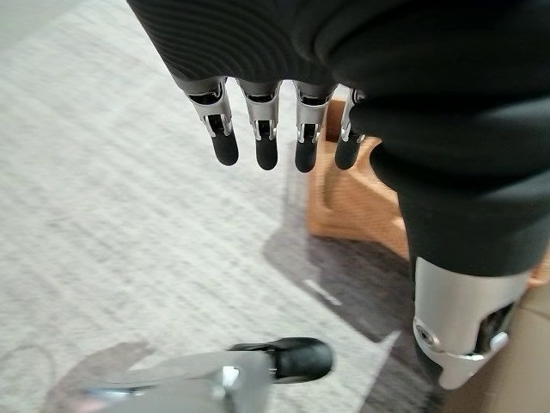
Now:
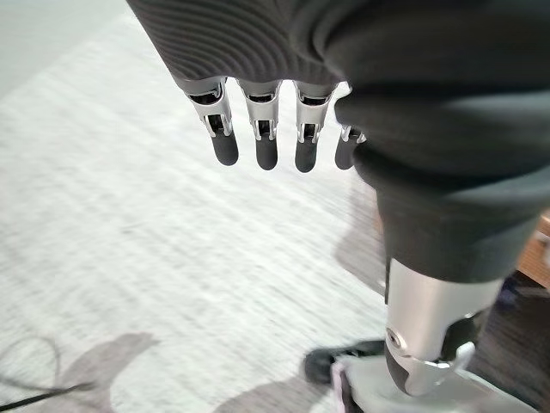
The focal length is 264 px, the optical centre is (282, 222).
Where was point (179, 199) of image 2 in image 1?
[109, 194]
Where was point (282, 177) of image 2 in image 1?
[216, 175]
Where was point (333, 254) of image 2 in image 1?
[260, 251]
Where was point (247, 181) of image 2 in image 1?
[181, 179]
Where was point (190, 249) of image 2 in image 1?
[115, 245]
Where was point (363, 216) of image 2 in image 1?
[293, 215]
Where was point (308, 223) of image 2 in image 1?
[238, 220]
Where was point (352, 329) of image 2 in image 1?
[274, 325]
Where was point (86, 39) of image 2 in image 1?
[30, 34]
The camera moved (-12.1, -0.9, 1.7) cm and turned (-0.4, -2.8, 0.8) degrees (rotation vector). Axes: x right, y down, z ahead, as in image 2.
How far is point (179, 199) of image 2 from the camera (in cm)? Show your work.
Same point in image 1: (109, 194)
Lens distortion: small
Corrected for the turn = (109, 194) rotated by (0.4, 2.8, -0.8) degrees = (126, 195)
Disparity in x = 126 - 179 = -53 px
Pixels from centre = 126 - 282 = -156 px
Depth = (focal length * move right - pixels from centre * move ahead) / disparity = (264 * (-12.1) - (-156) * 1.7) / (-53) = (-3194.4 - (-265.2)) / (-53) = -2929.2 / (-53) = 55.3 cm
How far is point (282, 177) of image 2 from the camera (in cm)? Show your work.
Same point in image 1: (216, 175)
Lens distortion: small
Corrected for the turn = (216, 175) rotated by (0.4, 2.8, -0.8) degrees = (229, 174)
Disparity in x = 229 - 282 = -53 px
Pixels from centre = 229 - 282 = -53 px
Depth = (focal length * move right - pixels from centre * move ahead) / disparity = (264 * (-12.1) - (-53) * 1.7) / (-53) = (-3194.4 - (-90.1)) / (-53) = -3104.3 / (-53) = 58.6 cm
